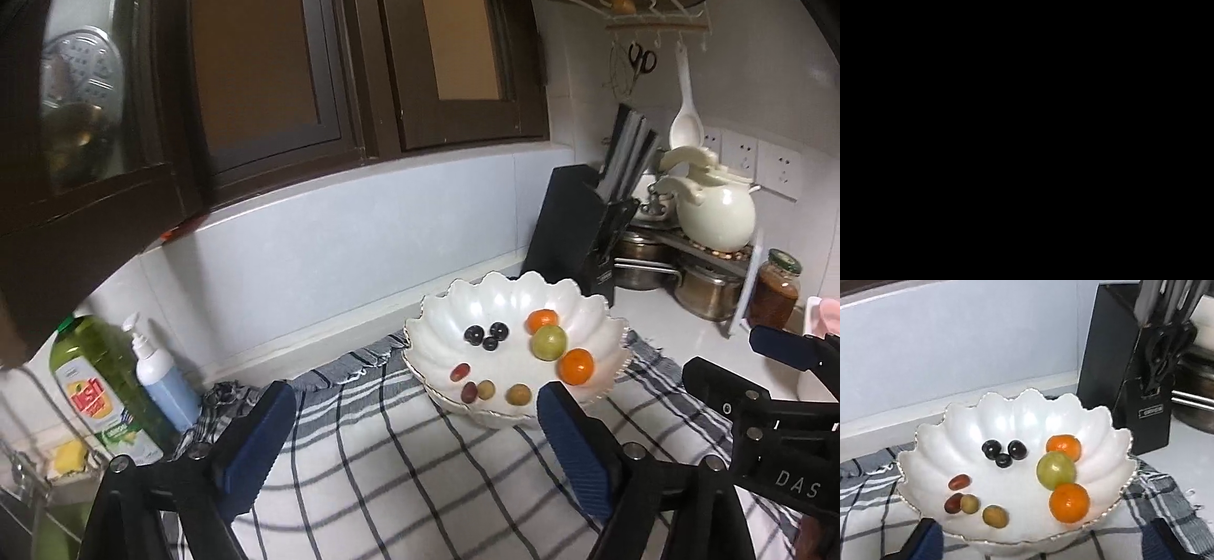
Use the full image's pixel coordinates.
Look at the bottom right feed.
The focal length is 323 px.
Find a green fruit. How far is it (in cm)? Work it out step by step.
Location: (1055, 471)
Edges: (1037, 475), (1074, 464)
Span in pixels = sqrt((1074 - 1037)**2 + (475 - 464)**2) = 39 px
Actual span ~ 4.7 cm
Distance = focal length * actual span / span in pixels = 323 * 4.7 / 39 = 38.9 cm
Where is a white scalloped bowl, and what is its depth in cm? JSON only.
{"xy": [1101, 439], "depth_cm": 42.4}
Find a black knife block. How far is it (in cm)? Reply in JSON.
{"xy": [1135, 371], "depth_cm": 39.1}
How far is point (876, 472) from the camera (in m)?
0.448
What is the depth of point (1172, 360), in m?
0.375
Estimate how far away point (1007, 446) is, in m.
0.472
